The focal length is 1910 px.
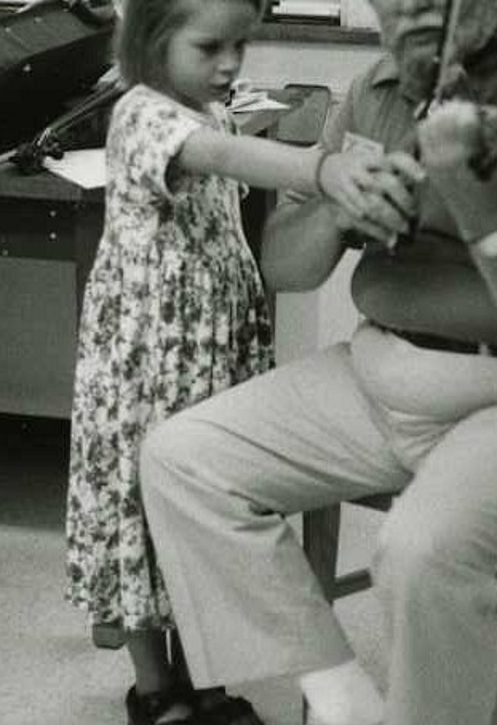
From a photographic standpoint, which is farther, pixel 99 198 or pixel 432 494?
pixel 99 198

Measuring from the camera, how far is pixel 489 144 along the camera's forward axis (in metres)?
1.92

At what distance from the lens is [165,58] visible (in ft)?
7.75

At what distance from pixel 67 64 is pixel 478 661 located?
4.23 feet

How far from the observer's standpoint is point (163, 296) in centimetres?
242

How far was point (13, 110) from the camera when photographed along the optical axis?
294cm

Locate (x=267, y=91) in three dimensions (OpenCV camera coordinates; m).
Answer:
(0.03, -0.48, 3.38)

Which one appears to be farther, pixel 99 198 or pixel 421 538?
pixel 99 198

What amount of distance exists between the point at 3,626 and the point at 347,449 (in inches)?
33.6

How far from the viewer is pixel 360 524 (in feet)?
11.0

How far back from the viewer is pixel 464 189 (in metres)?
1.93

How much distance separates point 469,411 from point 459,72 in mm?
413

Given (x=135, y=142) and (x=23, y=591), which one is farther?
(x=23, y=591)

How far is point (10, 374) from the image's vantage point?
3.79 metres

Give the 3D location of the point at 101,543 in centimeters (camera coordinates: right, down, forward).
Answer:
(-19, 24, 253)

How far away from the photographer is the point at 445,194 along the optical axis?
195 cm

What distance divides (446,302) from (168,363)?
433 millimetres

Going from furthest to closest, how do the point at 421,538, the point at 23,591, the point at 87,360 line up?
the point at 23,591 → the point at 87,360 → the point at 421,538

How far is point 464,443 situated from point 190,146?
0.50 m

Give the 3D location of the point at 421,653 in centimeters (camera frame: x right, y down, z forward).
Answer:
(19, 31, 207)

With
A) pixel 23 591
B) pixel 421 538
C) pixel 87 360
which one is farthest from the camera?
pixel 23 591

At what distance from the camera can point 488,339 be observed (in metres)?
2.18

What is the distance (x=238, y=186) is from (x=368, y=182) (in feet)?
1.69
